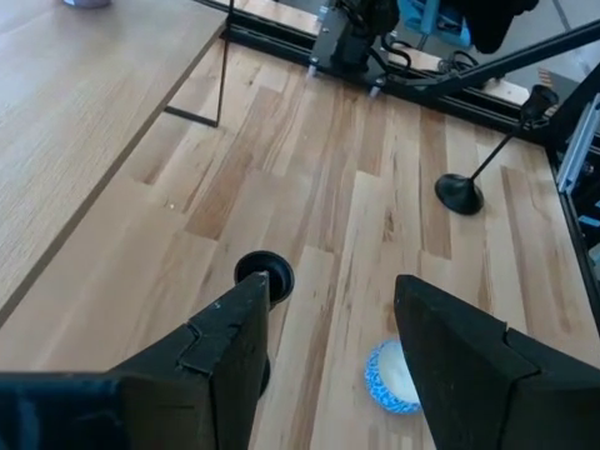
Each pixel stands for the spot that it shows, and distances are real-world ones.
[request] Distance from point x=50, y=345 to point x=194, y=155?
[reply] approx 257 mm
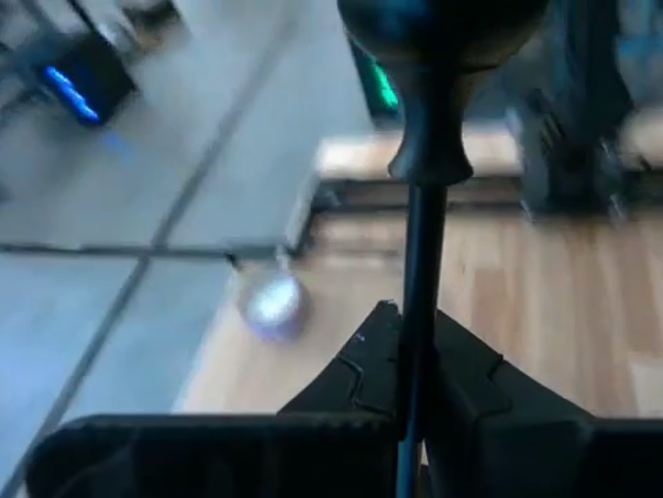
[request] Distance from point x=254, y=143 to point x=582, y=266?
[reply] approx 2224 mm
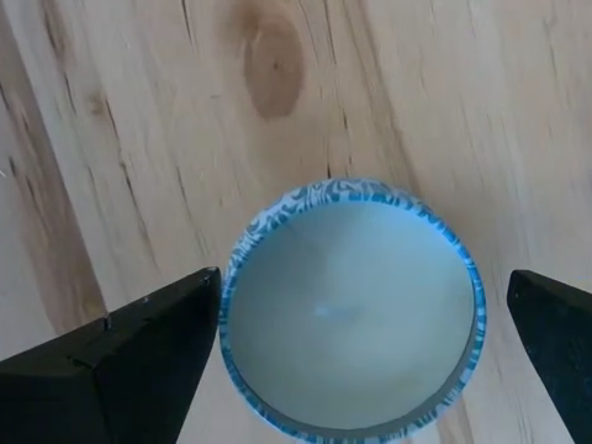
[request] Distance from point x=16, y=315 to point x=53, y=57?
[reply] approx 74 mm
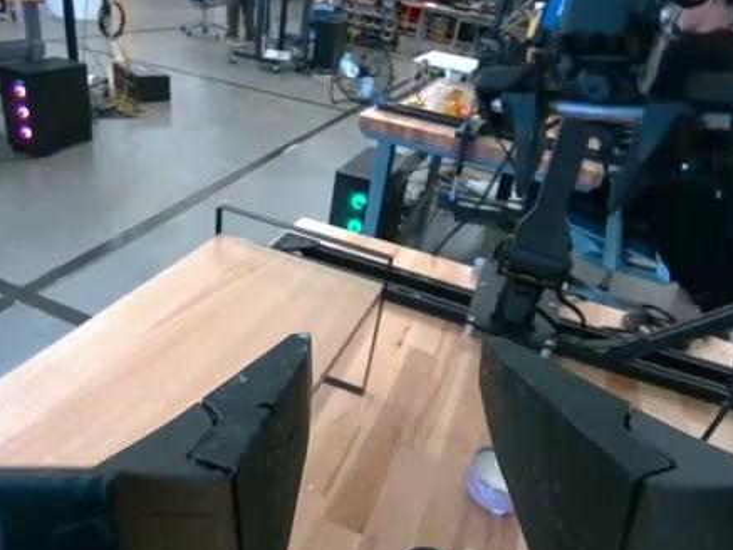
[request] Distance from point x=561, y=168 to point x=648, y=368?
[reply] approx 302 mm
